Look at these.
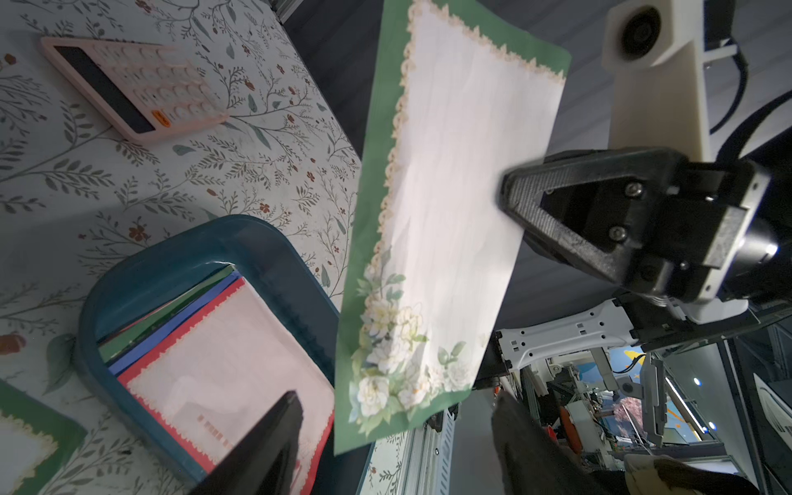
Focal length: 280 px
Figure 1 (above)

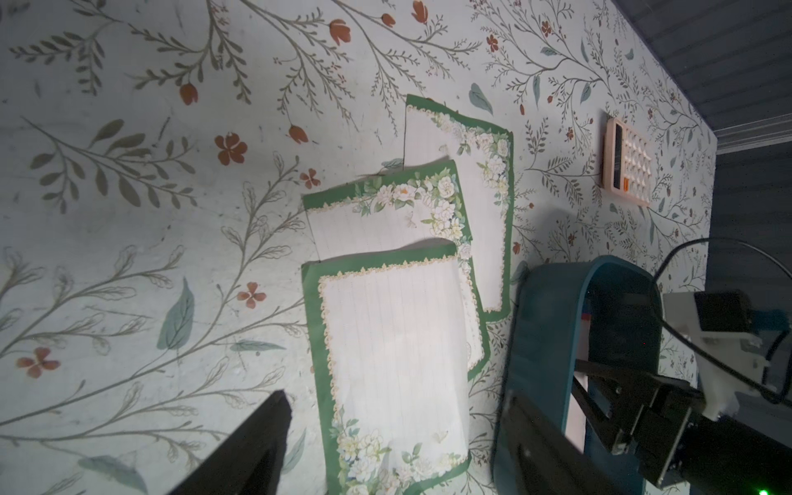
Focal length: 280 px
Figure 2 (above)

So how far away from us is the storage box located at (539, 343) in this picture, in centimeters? It's roughly 23.7 cm from the lens.
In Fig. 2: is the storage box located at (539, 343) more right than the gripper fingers Yes.
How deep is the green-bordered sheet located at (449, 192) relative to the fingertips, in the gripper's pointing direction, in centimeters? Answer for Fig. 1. About 5.4 cm along the axis.
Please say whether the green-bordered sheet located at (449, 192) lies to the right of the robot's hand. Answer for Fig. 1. Yes.
